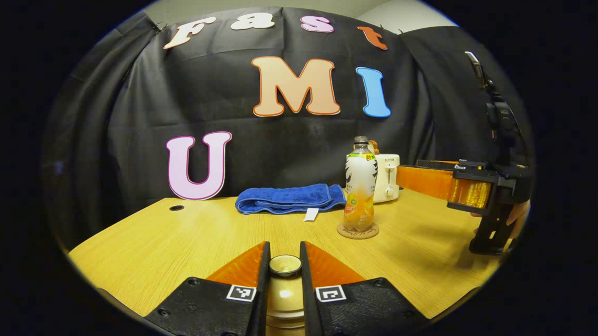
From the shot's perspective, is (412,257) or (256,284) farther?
(412,257)

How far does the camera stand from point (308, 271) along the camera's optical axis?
0.098 m

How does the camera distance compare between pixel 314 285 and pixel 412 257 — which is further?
pixel 412 257

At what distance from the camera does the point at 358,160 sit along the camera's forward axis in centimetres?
26.9

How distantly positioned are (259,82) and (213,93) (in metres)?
0.199

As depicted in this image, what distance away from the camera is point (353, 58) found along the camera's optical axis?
1.930 ft

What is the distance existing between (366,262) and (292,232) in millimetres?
164

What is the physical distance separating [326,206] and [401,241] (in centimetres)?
24.1

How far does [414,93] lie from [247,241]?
916 mm

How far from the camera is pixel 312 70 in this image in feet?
1.883

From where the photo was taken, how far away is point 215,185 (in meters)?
0.562

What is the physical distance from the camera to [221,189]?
590 millimetres

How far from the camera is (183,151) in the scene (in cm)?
55.7

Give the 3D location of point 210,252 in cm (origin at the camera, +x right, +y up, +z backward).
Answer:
(-14.6, -16.2, -21.8)

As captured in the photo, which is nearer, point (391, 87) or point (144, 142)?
point (144, 142)

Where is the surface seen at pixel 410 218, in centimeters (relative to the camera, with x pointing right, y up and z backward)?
(26.1, -13.1, -31.0)

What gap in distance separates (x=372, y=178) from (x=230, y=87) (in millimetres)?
632

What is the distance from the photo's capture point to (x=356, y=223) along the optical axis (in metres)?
0.281

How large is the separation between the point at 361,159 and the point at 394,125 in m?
0.490

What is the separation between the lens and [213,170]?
1.887 feet

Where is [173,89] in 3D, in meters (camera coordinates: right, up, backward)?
(-0.559, 0.411, -0.517)

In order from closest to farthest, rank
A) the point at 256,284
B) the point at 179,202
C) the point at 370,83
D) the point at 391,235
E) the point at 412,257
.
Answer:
the point at 256,284
the point at 412,257
the point at 391,235
the point at 179,202
the point at 370,83

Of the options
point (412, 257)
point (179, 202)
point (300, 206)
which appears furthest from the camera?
point (179, 202)
